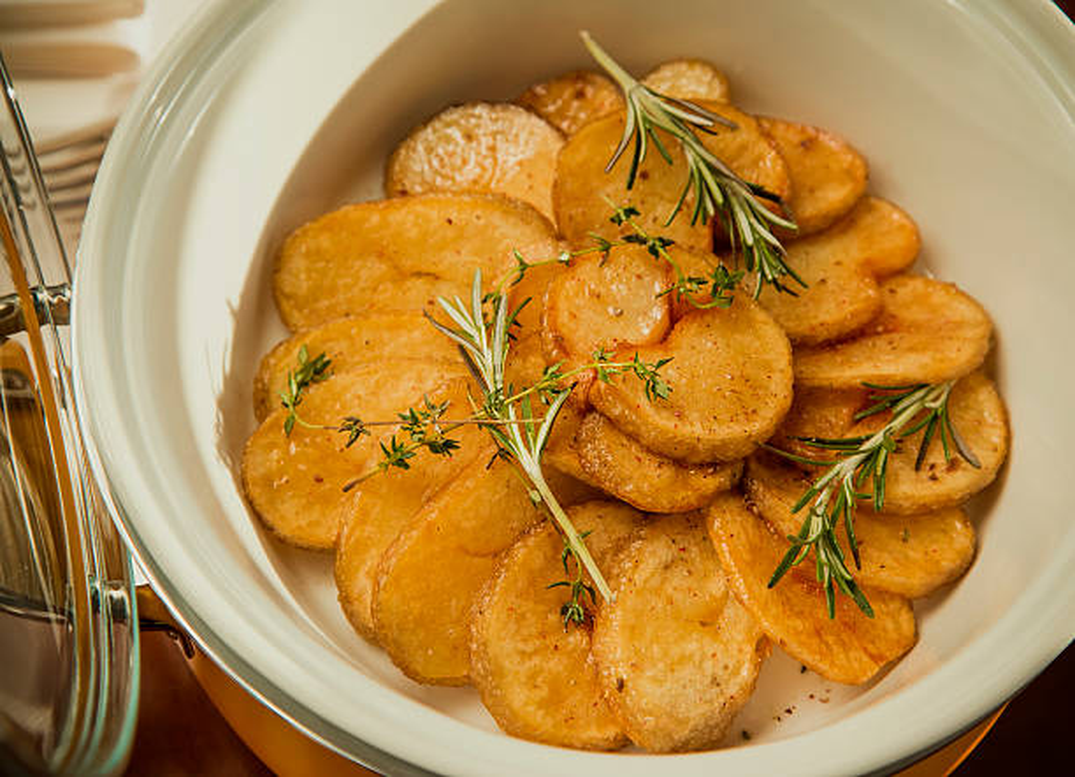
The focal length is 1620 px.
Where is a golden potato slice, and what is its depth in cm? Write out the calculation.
Position in the image: (404, 254)
Opposite edges: (274, 282), (548, 225)
Apparent size = sqrt((548 - 274)^2 + (282 - 225)^2) = 280 px
Physical size ≈ 7.3 cm
Distance from the camera = focal length * physical size / apparent size = 1620 * 7.3 / 280 = 42.2 cm
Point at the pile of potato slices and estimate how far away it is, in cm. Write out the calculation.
Position in the image: (617, 440)
Opposite edges: (259, 371), (996, 472)
Apparent size = sqrt((996 - 259)^2 + (472 - 371)^2) = 744 px
Physical size ≈ 18.3 cm
Distance from the camera = focal length * physical size / apparent size = 1620 * 18.3 / 744 = 39.8 cm
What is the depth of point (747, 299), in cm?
40.2
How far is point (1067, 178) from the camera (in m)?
0.412
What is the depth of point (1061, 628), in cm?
37.1
